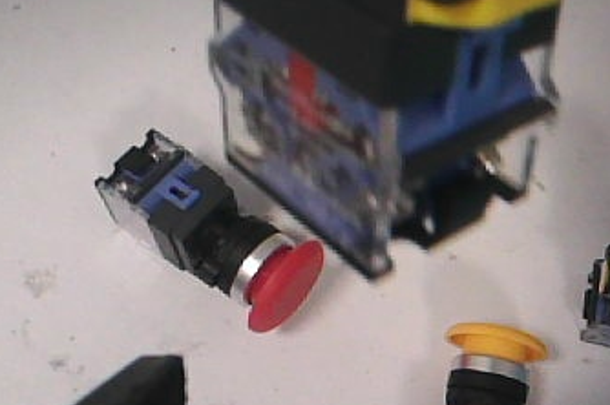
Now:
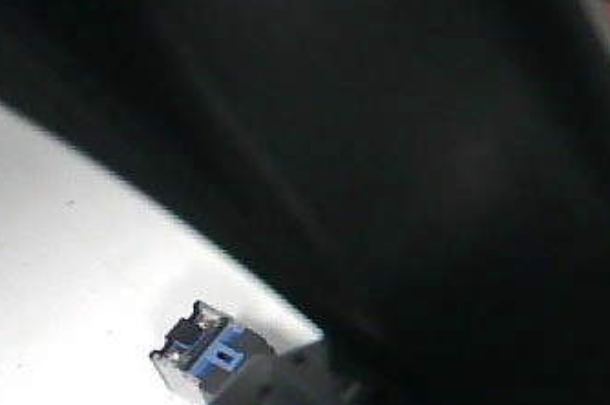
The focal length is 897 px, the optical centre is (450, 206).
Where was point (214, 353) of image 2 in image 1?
[167, 187]
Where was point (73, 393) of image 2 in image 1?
[9, 215]
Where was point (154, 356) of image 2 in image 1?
[100, 184]
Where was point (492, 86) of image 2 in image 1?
out of view
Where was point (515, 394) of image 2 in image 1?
moved
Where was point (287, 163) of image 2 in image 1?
out of view
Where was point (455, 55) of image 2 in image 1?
out of view
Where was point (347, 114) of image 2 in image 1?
out of view
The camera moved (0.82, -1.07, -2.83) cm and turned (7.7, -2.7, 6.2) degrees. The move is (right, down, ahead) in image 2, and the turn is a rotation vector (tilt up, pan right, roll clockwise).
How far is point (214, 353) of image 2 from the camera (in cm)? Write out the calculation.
Match in image 1: (167, 187)
Lens distortion: small
Corrected for the turn = (167, 187) rotated by (-7.7, 2.7, -6.2) degrees = (217, 336)
Disparity in y = 336 − 353 = -17 px
Pixels from centre = 336 − 206 = 130 px
Depth = (focal length × move down − pixels from centre × move ahead) ÷ disparity = (897 × (-1.07) − 130 × (-2.83)) ÷ (-17) = (-959.79 − (-367.9)) ÷ (-17) = -591.89 ÷ (-17) = 34.8 cm
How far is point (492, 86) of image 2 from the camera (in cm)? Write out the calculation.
Match in image 1: out of view, so can't triangulate
Depth by eye ≈ 6.3 cm
